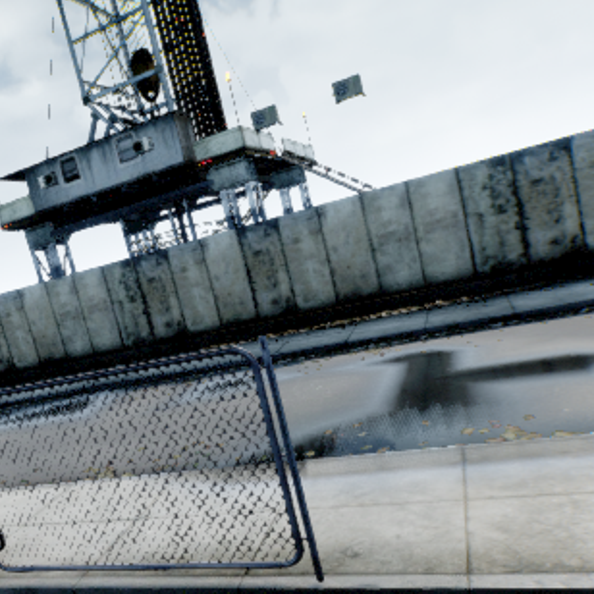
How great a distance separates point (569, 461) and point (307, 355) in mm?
9384

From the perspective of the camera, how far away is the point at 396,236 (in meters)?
18.1

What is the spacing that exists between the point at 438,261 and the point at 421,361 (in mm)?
5538

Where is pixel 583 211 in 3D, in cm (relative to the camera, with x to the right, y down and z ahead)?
(672, -196, 1713)

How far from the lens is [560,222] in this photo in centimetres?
1727

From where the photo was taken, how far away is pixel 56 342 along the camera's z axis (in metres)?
21.0

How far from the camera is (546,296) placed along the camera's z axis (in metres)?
15.9

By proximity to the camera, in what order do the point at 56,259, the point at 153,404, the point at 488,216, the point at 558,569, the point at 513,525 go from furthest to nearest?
the point at 56,259
the point at 488,216
the point at 153,404
the point at 513,525
the point at 558,569

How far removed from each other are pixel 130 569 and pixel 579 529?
4.01 meters

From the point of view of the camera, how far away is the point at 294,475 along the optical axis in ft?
17.0

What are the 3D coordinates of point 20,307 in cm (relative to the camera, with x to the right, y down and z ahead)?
(-1007, 35, 2106)

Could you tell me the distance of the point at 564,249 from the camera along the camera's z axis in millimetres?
17342

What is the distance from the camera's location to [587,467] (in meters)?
6.68

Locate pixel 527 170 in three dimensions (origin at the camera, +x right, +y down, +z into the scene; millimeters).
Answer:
(5461, -3010, 17242)

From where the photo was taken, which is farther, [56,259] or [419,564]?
[56,259]

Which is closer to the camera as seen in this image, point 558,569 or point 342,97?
point 558,569

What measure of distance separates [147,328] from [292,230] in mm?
5789

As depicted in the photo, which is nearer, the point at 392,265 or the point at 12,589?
the point at 12,589

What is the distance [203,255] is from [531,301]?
9.07m

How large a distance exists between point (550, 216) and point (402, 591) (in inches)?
550

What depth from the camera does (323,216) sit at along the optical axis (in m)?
18.4

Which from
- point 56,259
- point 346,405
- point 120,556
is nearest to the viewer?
point 120,556

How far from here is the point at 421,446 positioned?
8.55m
